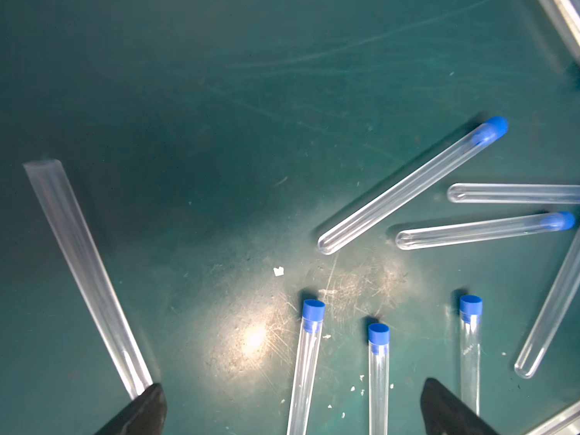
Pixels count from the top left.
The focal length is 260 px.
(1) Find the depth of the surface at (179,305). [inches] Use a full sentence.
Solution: From the viewpoint of this photo, the surface at (179,305) is 6.8 in away.
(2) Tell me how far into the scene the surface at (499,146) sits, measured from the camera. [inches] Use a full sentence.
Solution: Measured from the camera, the surface at (499,146) is 8.1 in away.
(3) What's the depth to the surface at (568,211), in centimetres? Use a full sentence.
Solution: The surface at (568,211) is at a depth of 22.9 cm.
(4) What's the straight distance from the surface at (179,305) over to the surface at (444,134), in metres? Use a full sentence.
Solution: From the surface at (179,305) to the surface at (444,134) it is 0.221 m.
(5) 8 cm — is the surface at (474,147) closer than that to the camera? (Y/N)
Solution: N
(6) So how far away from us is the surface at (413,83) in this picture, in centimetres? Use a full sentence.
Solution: Relative to the camera, the surface at (413,83) sits at a depth of 18.5 cm.
